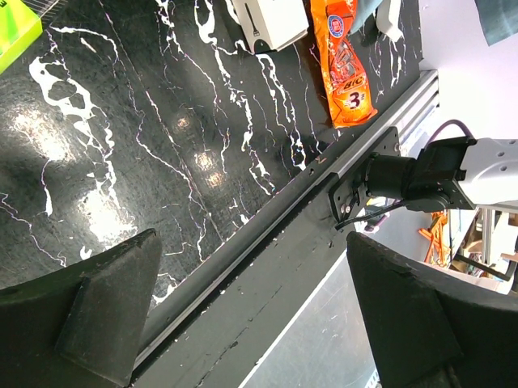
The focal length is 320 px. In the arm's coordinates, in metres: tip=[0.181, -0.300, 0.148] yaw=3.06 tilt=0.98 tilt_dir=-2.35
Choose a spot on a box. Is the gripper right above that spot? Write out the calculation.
Box: pixel (272, 23)
Going straight down, the gripper lands at: (134, 198)
Error right in the image ~ 0.115 m
Error up in the image ~ 0.148 m
Image right, in the arm's axes = (cos(yaw), sin(yaw)) = (cos(3.06), sin(3.06)) = (-0.997, 0.082)
Image up, in the arm's axes = (-sin(yaw), cos(yaw)) = (-0.082, -0.997)
Move = error right * image right + error up * image up = 0.115 * (-0.997, 0.082) + 0.148 * (-0.082, -0.997) = (-0.127, -0.138) m
New position = tip + move = (0.181, -0.300) + (-0.127, -0.138) = (0.054, -0.438) m
Length of the move = sqrt((-0.127)**2 + (-0.138)**2) = 0.188 m
Lined up (within 0.02 m)? 0.188 >= 0.02, so no
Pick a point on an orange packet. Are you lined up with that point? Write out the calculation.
Orange packet: pixel (344, 74)
Going straight down, the gripper lands at: (134, 198)
Error right in the image ~ 0.248 m
Error up in the image ~ 0.126 m
Image right, in the arm's axes = (cos(yaw), sin(yaw)) = (cos(3.06), sin(3.06)) = (-0.997, 0.082)
Image up, in the arm's axes = (-sin(yaw), cos(yaw)) = (-0.082, -0.997)
Move = error right * image right + error up * image up = 0.248 * (-0.997, 0.082) + 0.126 * (-0.082, -0.997) = (-0.258, -0.105) m
New position = tip + move = (0.181, -0.300) + (-0.258, -0.105) = (-0.077, -0.405) m
Length of the move = sqrt((-0.258)**2 + (-0.105)**2) = 0.279 m
Lined up (within 0.02 m)? 0.279 >= 0.02, so no
